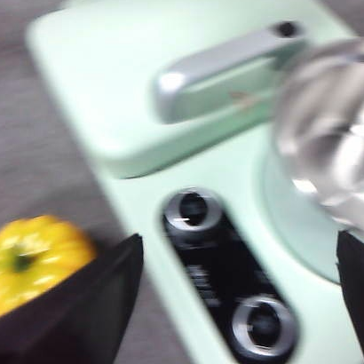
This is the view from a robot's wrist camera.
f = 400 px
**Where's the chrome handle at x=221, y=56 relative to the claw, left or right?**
Left

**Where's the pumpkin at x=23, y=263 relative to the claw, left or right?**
Left

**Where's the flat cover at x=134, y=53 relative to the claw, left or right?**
Left

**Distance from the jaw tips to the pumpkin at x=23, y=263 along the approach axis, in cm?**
12.0 cm

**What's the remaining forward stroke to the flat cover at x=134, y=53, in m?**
0.231 m

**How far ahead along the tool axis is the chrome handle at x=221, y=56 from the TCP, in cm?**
18.8 cm

